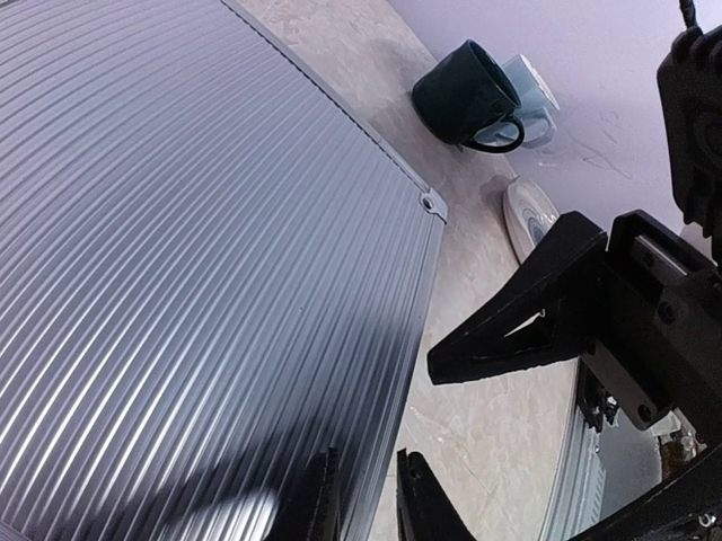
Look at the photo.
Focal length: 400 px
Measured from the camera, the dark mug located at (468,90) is 344mm away.
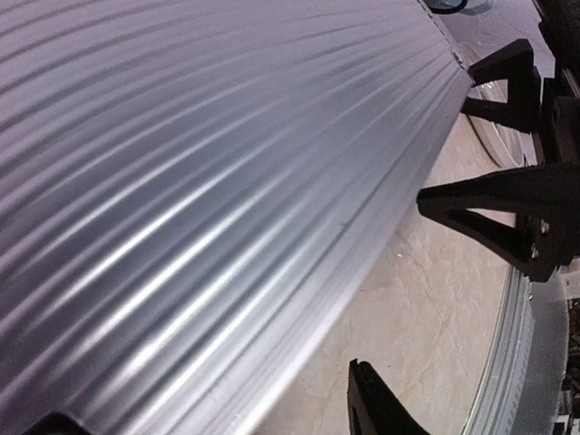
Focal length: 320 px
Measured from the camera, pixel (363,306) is 146mm away.
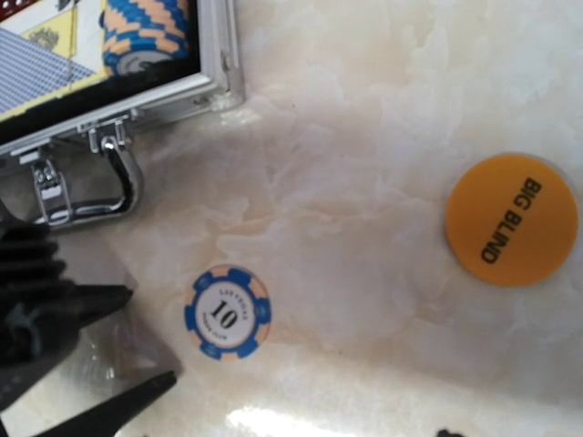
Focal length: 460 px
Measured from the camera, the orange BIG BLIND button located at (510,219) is 159mm away.
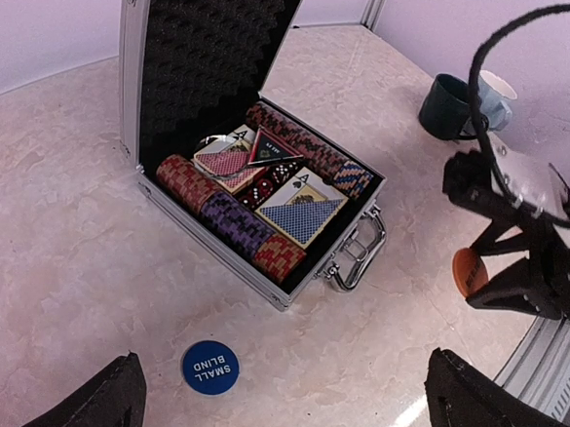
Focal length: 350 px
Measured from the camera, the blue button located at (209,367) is 272mm away.
